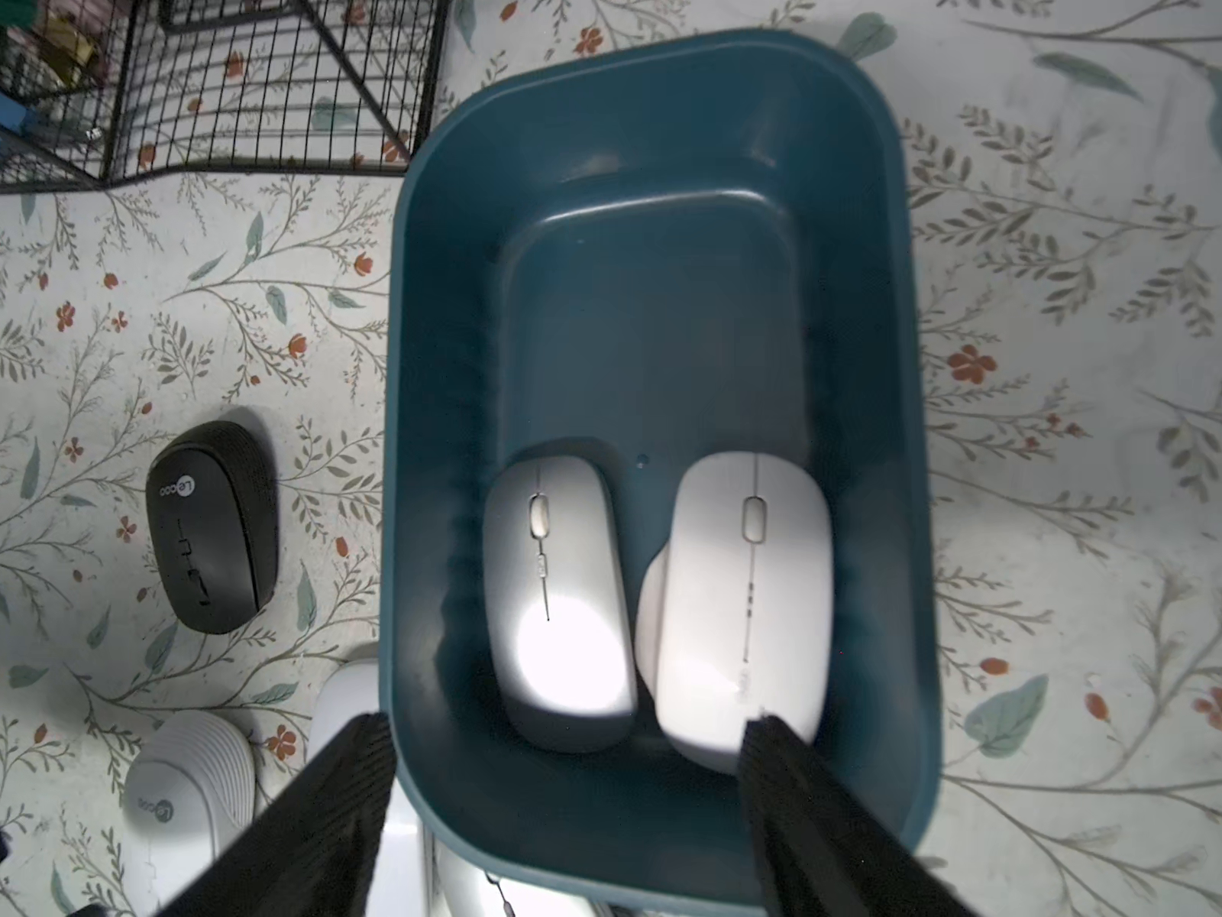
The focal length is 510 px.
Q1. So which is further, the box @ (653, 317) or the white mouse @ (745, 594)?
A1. the box

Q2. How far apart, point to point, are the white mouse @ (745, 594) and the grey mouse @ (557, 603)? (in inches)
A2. approx. 2.8 in

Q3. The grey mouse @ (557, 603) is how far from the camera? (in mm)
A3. approx. 201 mm

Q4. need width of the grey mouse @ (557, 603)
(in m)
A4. approx. 0.056 m

